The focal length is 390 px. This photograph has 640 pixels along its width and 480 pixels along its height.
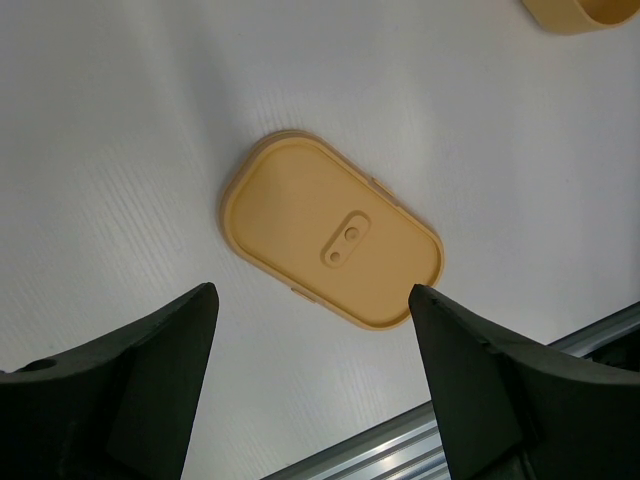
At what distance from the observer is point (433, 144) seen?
0.978 ft

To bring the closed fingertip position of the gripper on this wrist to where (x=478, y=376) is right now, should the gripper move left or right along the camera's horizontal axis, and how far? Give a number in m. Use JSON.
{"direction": "right", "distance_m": 0.039}

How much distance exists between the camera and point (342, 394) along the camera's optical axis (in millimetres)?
346

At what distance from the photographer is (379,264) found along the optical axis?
309 mm

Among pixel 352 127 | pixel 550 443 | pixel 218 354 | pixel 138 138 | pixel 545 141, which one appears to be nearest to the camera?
pixel 550 443

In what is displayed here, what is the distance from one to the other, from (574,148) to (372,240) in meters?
0.202

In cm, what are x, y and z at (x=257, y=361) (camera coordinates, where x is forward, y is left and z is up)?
(31.2, 5.1, -9.4)

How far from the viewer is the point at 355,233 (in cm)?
29.5

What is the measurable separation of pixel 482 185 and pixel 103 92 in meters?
0.282

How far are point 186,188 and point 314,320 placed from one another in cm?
14.1

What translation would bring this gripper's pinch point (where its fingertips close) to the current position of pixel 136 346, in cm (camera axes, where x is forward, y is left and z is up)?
(-6.5, 3.9, -0.3)

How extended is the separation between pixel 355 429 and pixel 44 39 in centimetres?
37.3

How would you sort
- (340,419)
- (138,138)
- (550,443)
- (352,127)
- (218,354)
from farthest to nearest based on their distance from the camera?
1. (340,419)
2. (218,354)
3. (352,127)
4. (138,138)
5. (550,443)

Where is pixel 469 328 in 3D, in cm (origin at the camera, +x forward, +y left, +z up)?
(9.9, -3.8, -2.2)

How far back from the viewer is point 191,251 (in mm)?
271

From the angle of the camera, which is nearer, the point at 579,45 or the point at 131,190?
the point at 131,190

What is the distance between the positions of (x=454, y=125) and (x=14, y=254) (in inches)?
12.42

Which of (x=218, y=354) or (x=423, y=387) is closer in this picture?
(x=218, y=354)

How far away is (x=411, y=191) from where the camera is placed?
30.5 centimetres

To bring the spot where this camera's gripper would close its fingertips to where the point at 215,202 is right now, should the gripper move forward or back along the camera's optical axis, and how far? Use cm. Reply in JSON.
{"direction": "forward", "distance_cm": 11.6}

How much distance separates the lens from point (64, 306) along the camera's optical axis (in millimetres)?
259

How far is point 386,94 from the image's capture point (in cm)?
27.6

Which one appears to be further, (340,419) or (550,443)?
(340,419)

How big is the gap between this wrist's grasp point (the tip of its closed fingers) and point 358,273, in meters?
0.160

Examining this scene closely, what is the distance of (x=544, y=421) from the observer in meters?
0.065

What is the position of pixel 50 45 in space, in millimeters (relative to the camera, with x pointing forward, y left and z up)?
(215, 151, 111)

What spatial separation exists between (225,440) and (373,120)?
28.4 centimetres
